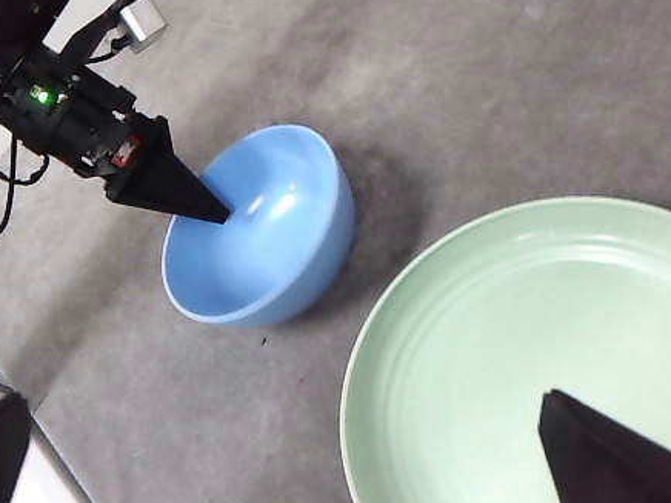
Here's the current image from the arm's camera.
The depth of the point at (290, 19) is 22.9 inches.
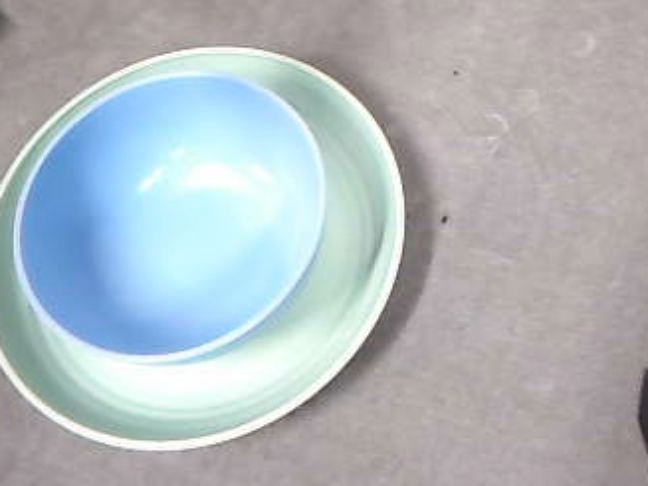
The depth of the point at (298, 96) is 17.5 inches.
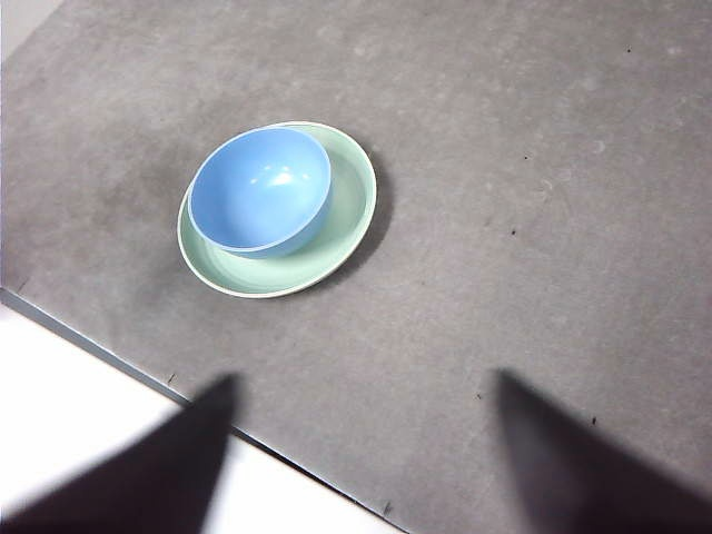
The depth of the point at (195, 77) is 24.7 inches.
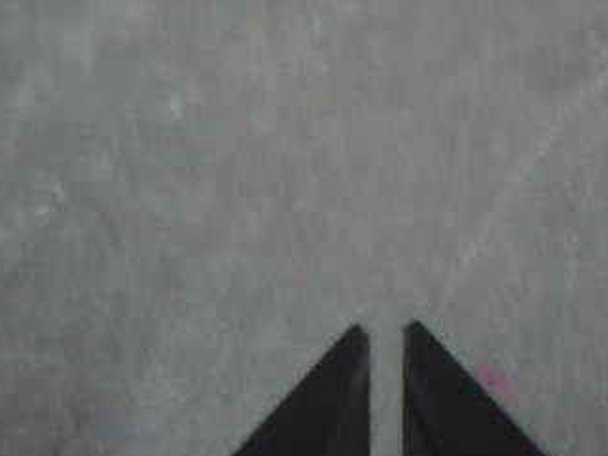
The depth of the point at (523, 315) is 11.0 inches.
